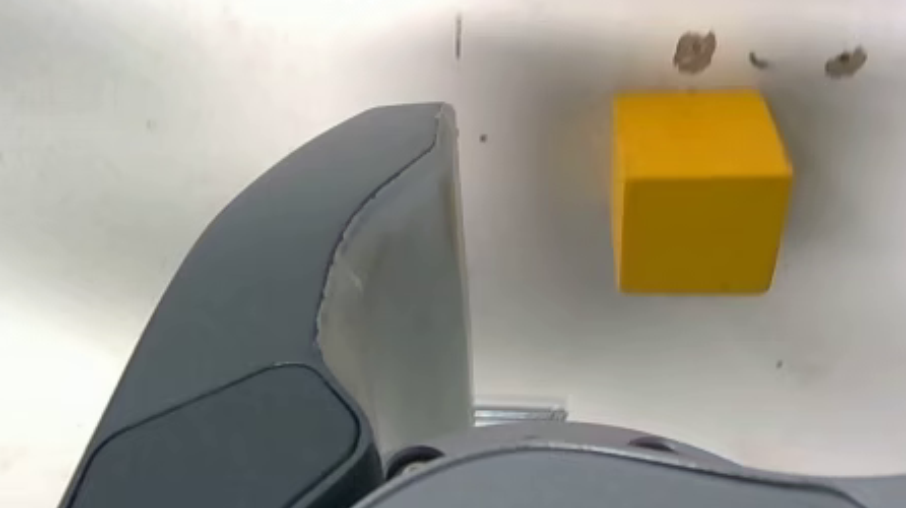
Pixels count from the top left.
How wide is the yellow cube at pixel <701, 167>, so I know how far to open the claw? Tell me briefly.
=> Something like 4.2 cm.
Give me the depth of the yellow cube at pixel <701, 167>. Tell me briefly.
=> 19.3 cm or so.
